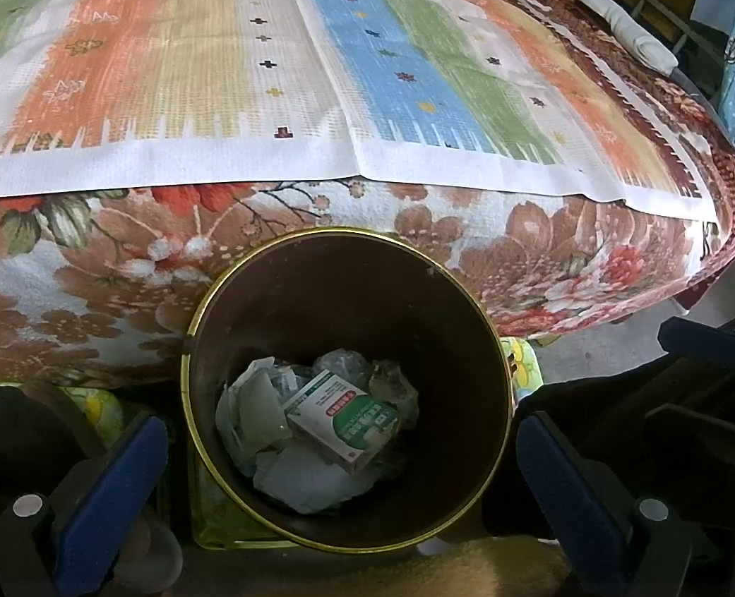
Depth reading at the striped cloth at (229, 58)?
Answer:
About 0.355m.
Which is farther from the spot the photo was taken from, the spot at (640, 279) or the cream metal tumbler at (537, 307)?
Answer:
There isn't a cream metal tumbler in this view.
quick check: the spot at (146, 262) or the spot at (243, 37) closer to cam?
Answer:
The spot at (146, 262) is closer to the camera.
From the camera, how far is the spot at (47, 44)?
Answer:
About 0.304m from the camera.
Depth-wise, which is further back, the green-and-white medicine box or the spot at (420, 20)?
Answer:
Farther: the spot at (420, 20)
